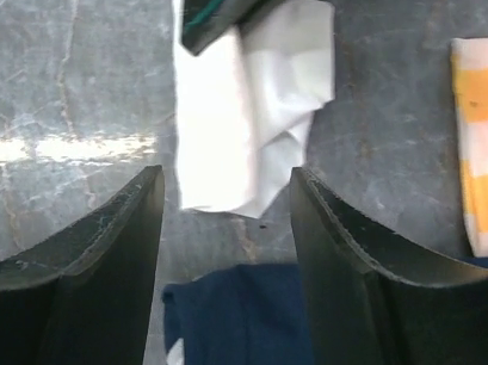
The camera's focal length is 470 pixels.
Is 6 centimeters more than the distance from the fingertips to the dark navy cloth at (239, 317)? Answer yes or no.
No.
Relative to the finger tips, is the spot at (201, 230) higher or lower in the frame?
Lower.
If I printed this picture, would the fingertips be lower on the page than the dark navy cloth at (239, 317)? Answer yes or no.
No.
